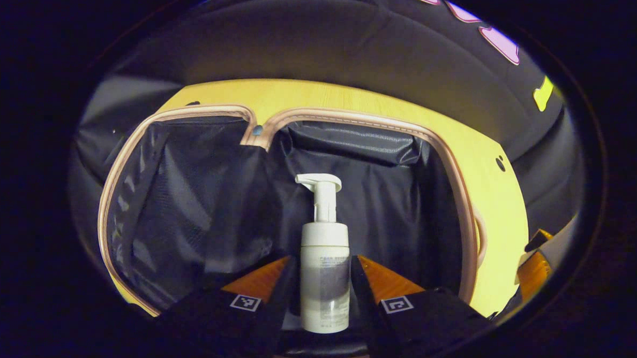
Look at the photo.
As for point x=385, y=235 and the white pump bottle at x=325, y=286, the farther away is point x=385, y=235.
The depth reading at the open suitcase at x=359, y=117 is 19.1cm.
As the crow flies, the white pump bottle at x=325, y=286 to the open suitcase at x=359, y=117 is 20.1cm.
